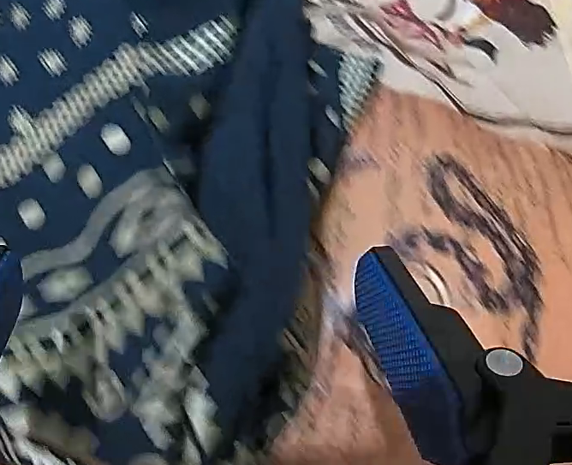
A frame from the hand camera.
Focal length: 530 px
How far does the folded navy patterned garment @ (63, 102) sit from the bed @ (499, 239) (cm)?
19.0cm.
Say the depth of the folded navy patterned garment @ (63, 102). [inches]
7.1in.
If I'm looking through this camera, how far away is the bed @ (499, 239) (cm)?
22.2cm.
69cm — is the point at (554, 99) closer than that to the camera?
Yes.
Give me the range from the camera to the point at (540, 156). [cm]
27.1cm.
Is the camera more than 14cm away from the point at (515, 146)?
Yes.
